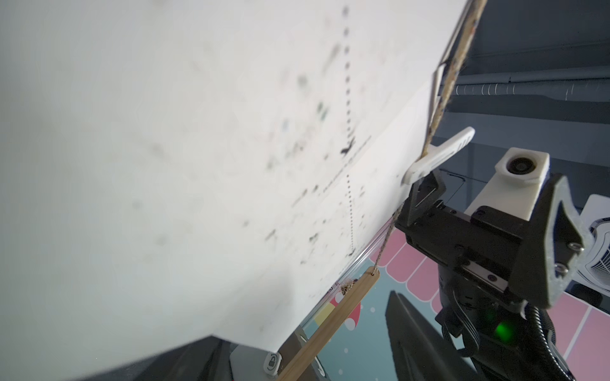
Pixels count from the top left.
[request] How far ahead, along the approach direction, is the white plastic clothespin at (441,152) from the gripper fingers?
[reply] Roughly 7.2cm
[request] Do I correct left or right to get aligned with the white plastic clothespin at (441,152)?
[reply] Right
